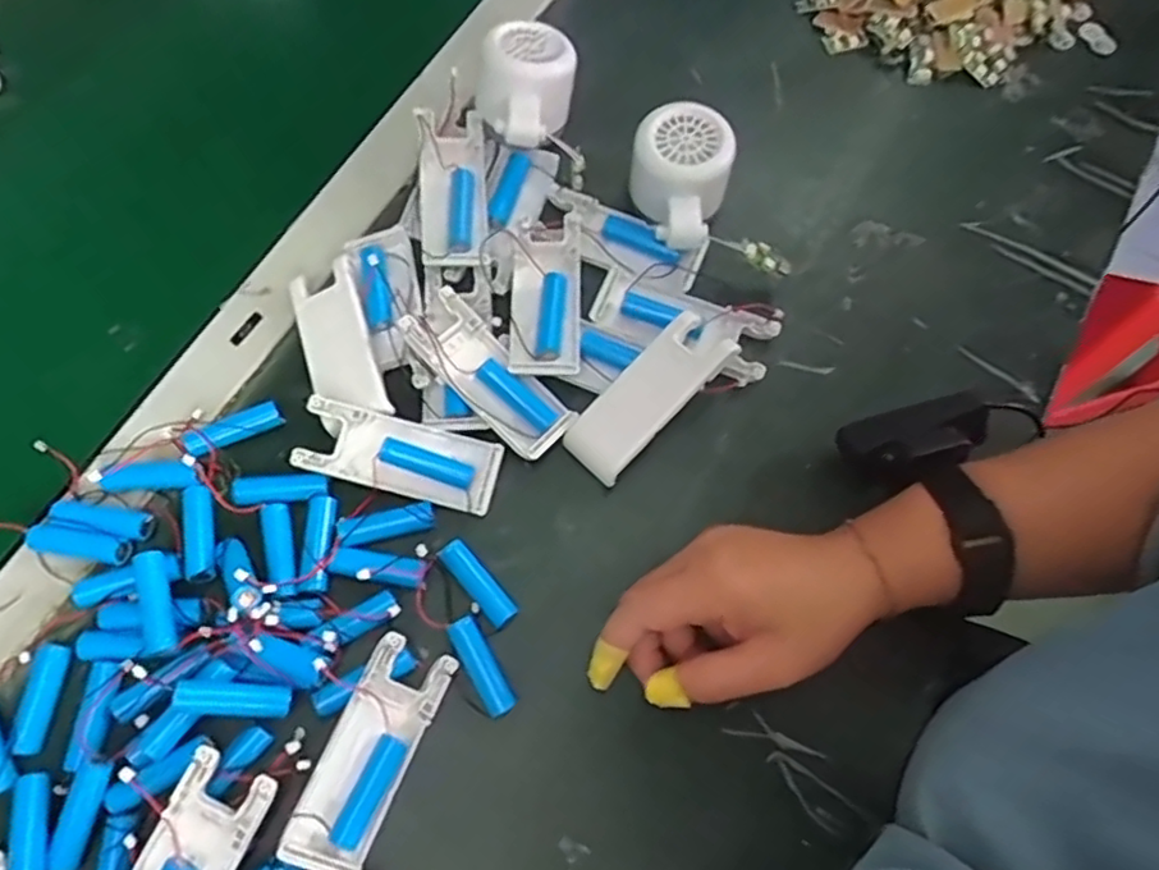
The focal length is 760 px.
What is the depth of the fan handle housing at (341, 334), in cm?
42.7
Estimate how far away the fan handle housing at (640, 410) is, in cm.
42.1
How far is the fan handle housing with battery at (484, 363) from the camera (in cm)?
42.1
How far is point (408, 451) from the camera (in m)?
0.401
